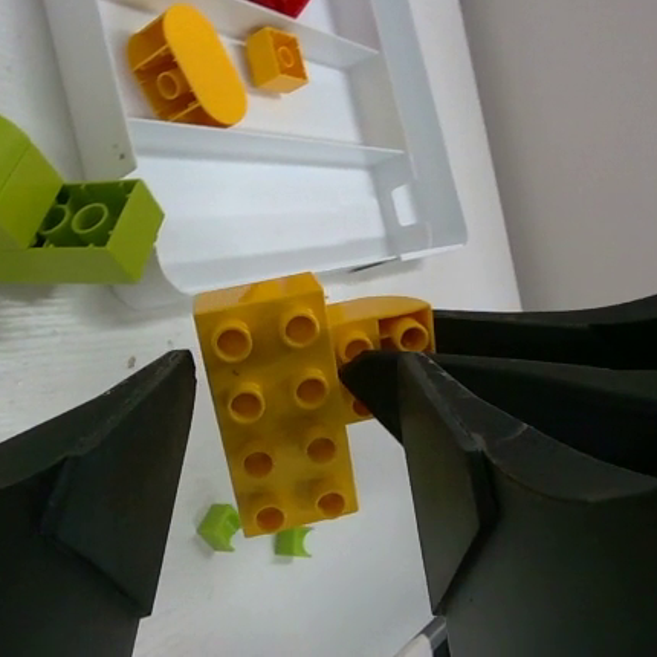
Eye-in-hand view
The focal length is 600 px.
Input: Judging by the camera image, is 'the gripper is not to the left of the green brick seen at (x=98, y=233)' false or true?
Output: true
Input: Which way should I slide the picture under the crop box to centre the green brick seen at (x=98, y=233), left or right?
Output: right
